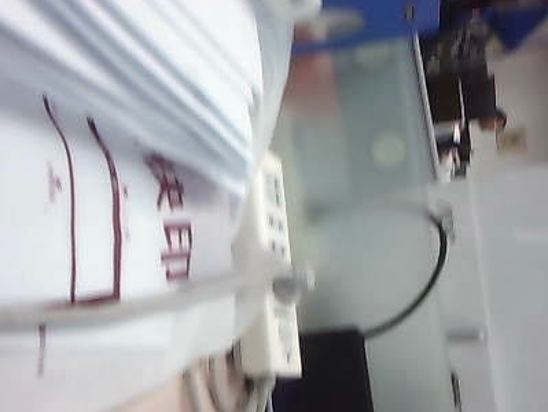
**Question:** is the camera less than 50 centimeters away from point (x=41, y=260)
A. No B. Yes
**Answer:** B

